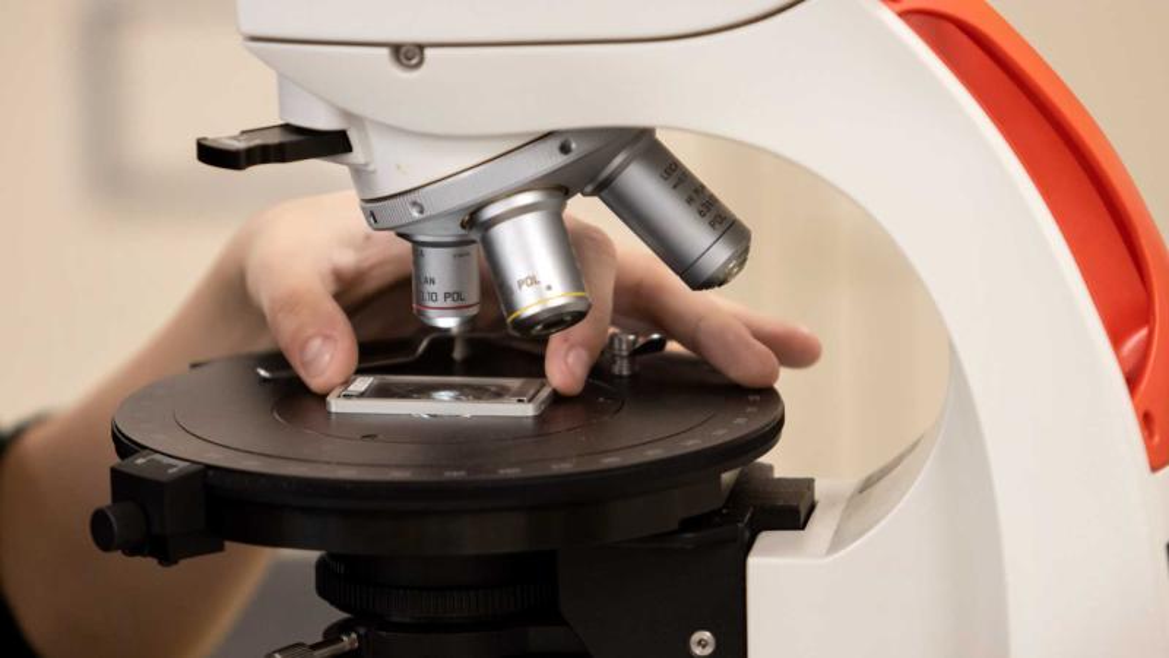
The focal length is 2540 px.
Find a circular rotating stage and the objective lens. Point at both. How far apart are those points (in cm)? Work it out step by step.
Circular rotating stage: pixel (453, 461), depth ≈ 63.8 cm
Objective lens: pixel (674, 214), depth ≈ 66.8 cm
Difference across the image ≈ 8.5 cm
Depth difference = 66.8 - 63.8 = 3.0 cm
Straight-line distance = sqrt(difference across the image^2 + depth difference^2) = sqrt(8.5^2 + 3.0^2) = 9.0 cm
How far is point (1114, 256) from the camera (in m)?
0.667
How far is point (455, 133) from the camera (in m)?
0.638
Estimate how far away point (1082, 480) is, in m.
0.638
